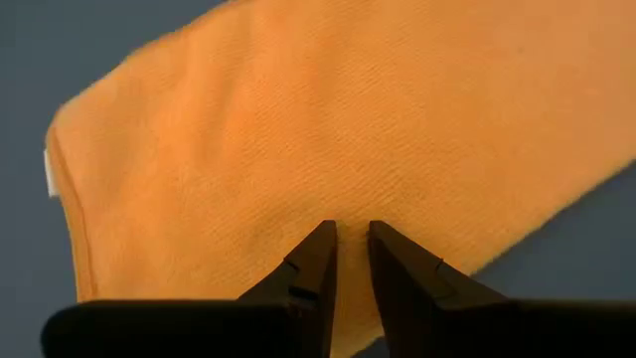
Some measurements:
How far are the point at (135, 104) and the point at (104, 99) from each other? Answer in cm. Measured in 3D, the distance from the point at (135, 104) to the point at (104, 99) is 1.5 cm.
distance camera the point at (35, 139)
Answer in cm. Looking through the camera, the point at (35, 139) is about 15.5 cm away.
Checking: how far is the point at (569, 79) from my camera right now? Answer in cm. The camera is separated from the point at (569, 79) by 12.1 cm.
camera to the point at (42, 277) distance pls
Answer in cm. The point at (42, 277) lies at roughly 13.1 cm from the camera.
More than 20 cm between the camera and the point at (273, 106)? no
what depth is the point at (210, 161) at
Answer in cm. From the look of it, the point at (210, 161) is 12.9 cm from the camera.
